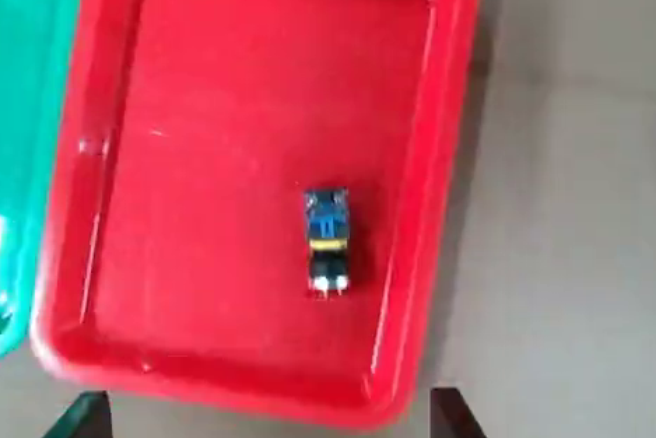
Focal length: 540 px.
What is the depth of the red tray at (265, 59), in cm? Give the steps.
True size ~ 26.1 cm
Opposite edges: (62, 131), (446, 193)
Size in pixels = sqrt((446 - 62)**2 + (193 - 131)**2) = 389 px
Depth = focal length * true size / size in pixels = 540 * 26.1 / 389 = 36.2 cm
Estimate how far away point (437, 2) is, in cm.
37.9
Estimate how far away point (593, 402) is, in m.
0.39
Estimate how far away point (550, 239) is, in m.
0.39
